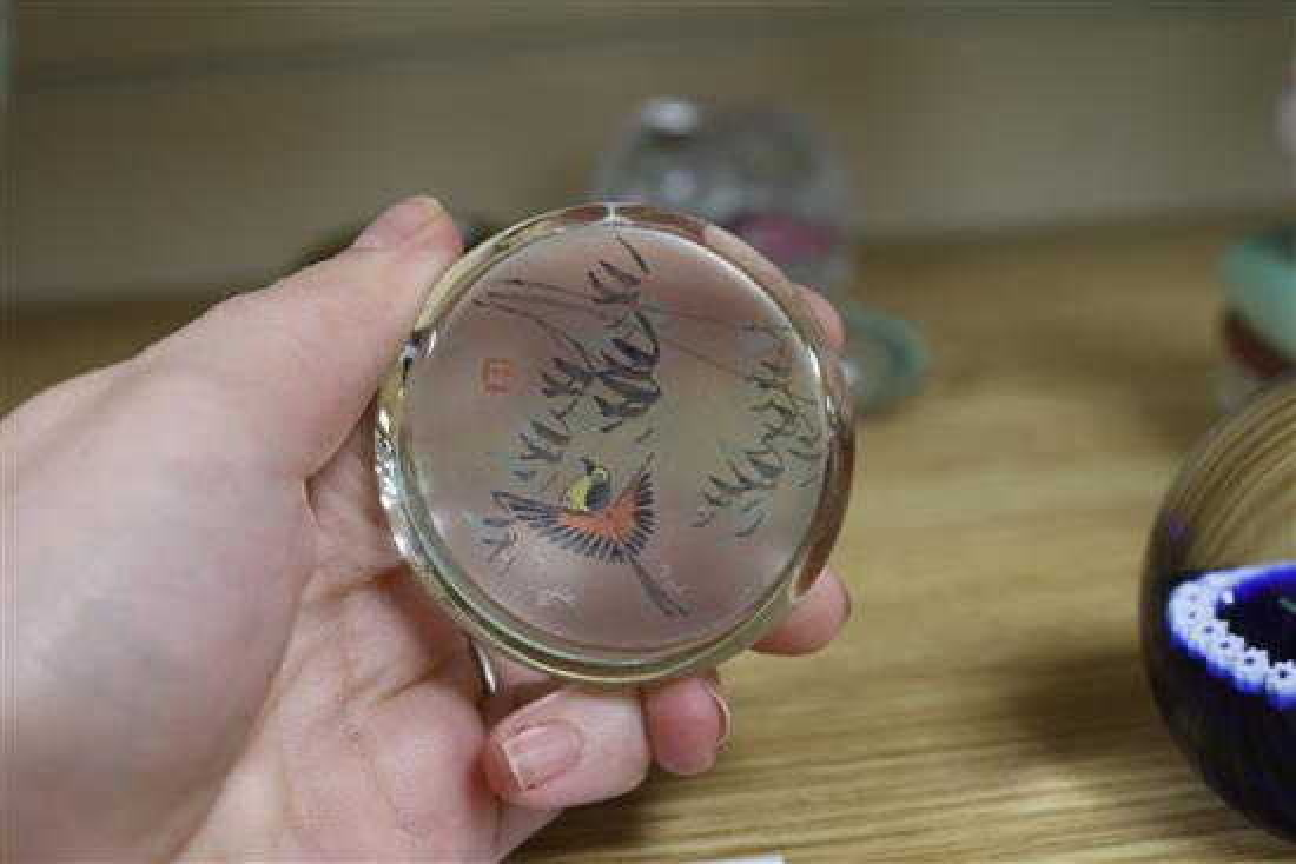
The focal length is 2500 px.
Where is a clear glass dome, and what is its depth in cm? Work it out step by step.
Pixel: (613, 446)
Edge pixels: (552, 215), (679, 672)
Apparent size = sqrt((679 - 552)^2 + (672 - 215)^2) = 474 px
True size: about 7.4 cm
Depth = focal length * true size / apparent size = 2500 * 7.4 / 474 = 39.0 cm
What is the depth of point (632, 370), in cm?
39.0
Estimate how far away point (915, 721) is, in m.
0.437
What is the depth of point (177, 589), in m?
0.363
